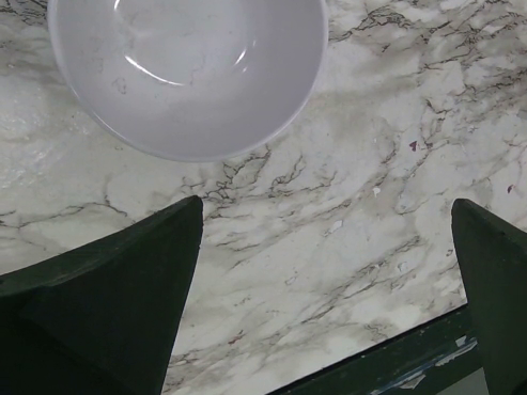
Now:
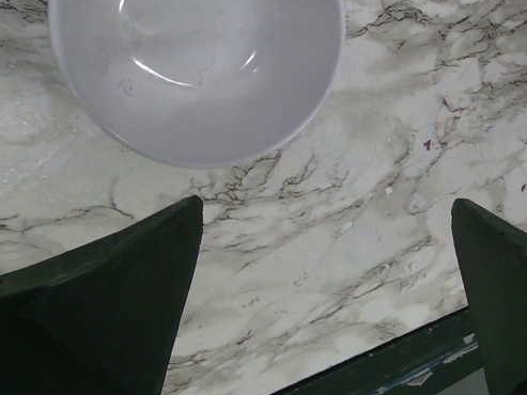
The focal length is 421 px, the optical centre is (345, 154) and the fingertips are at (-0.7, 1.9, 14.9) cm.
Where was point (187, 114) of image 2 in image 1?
[179, 113]
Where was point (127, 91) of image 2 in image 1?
[121, 90]
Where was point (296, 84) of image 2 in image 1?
[283, 83]
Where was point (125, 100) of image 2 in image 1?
[119, 99]
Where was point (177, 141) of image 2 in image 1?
[169, 136]
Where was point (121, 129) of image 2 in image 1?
[117, 126]
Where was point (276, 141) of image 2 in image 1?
[264, 136]
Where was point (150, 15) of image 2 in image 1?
[143, 18]
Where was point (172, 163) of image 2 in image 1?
[164, 157]
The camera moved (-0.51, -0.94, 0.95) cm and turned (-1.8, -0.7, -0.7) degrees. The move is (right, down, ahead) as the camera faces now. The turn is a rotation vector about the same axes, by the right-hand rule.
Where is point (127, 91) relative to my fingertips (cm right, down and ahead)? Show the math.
Match in image 1: (121, 90)
Lens distortion: small
Without the rotation = (121, 90) rotated by (1.8, 0.7, 0.7) degrees = (127, 74)
Parallax in y = 74 - 91 = -17 px
Pixels from centre = 74 - 154 = -80 px
Depth = (focal length * move down - pixels from centre * move ahead) / parallax = (421 * (-0.94) - (-80) * 0.95) / (-17) = (-395.74 - (-76)) / (-17) = -319.74 / (-17) = 18.8 cm
Right of the camera = (x - centre x) * depth / focal length = (127 - 345) * 18.8 / 421 = -9.7 cm
Down from the camera = (y - centre y) * depth / focal length = (91 - 154) * 18.8 / 421 = -2.8 cm
Offset = (right, down, depth) - fingertips = (-9.7, -2.8, 18.8) - (-0.7, 1.9, 14.9) = (-9.0, -4.7, 3.9) cm
Between the fingers? no
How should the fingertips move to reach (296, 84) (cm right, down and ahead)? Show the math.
Match in image 1: (283, 83)
Lens distortion: small
Without the rotation = (283, 83) rotated by (1.8, 0.7, 0.7) degrees = (289, 69)
Parallax in y = 69 - 84 = -15 px
Pixels from centre = 69 - 154 = -85 px
Depth = (focal length * move down - pixels from centre * move ahead) / parallax = (421 * (-0.94) - (-85) * 0.95) / (-15) = (-395.74 - (-80.75)) / (-15) = -314.99 / (-15) = 21.0 cm
Right of the camera = (x - centre x) * depth / focal length = (296 - 345) * 21.0 / 421 = -2.4 cm
Down from the camera = (y - centre y) * depth / focal length = (84 - 154) * 21.0 / 421 = -3.5 cm
Offset = (right, down, depth) - fingertips = (-2.4, -3.5, 21.0) - (-0.7, 1.9, 14.9) = (-1.7, -5.4, 6.1) cm
Between the fingers? no
